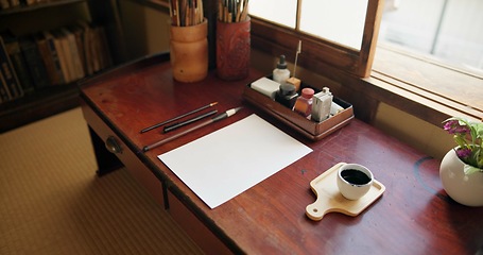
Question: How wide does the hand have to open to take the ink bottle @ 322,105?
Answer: 4 cm

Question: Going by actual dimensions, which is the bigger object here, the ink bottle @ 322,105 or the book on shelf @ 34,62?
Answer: the book on shelf

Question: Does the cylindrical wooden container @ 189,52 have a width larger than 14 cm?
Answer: no

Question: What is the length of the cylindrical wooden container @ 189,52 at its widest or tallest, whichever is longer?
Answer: 13 cm

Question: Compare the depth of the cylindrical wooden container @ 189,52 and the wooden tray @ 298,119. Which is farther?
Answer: the cylindrical wooden container

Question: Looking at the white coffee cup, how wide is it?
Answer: 6 cm

